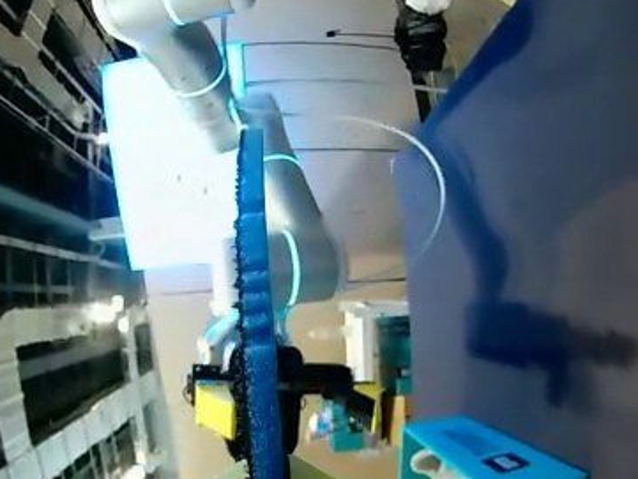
camera-to-spot at 39,124 distance	4.13 m
the spot at 207,234 → the spot at 98,306 length	4.83 m
real distance the spot at 39,124 to the spot at 205,308	4.37 m
the spot at 207,234 depth estimate	1.71 m
